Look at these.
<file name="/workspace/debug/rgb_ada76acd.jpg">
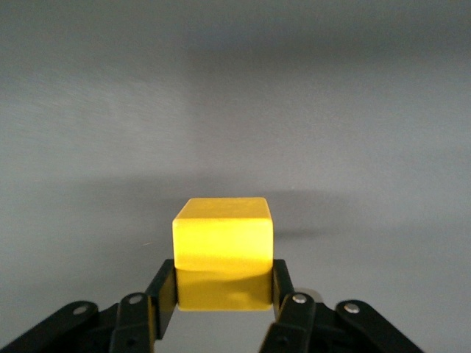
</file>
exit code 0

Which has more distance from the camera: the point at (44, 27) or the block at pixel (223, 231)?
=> point at (44, 27)
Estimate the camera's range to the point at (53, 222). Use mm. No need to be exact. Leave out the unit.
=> 261
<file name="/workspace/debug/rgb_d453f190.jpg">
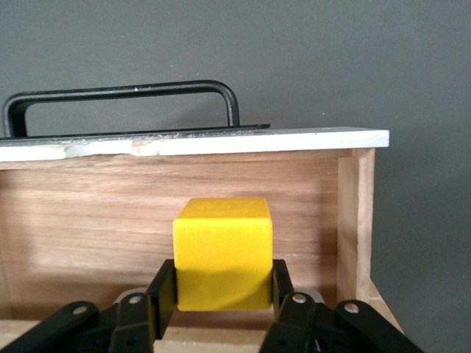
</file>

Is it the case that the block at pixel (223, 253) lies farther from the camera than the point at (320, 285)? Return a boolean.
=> false
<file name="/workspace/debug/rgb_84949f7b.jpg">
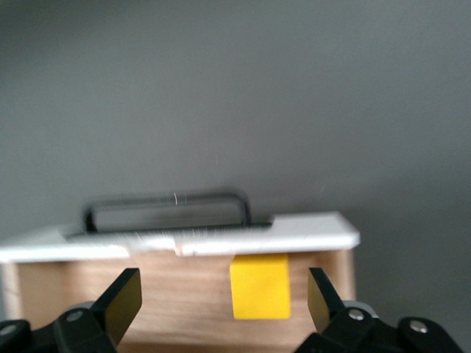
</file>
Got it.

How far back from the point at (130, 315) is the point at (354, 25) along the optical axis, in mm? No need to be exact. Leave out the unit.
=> 231
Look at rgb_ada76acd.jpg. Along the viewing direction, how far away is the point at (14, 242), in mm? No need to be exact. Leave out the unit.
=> 265
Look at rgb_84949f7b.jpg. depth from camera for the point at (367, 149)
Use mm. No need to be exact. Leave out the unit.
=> 382
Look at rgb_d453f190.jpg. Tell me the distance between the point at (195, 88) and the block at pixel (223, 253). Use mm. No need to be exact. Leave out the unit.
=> 109
